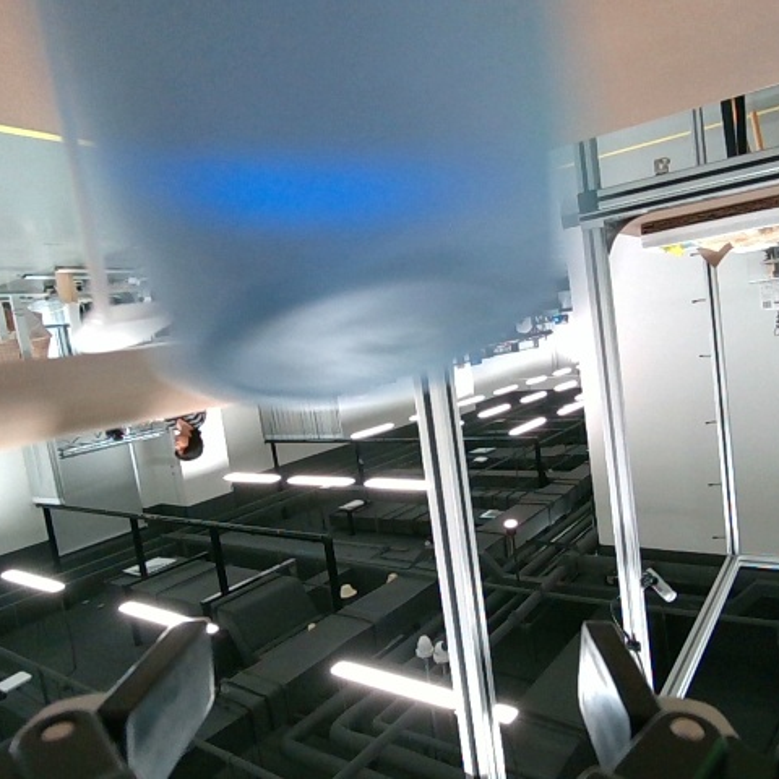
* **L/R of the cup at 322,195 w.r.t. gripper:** left
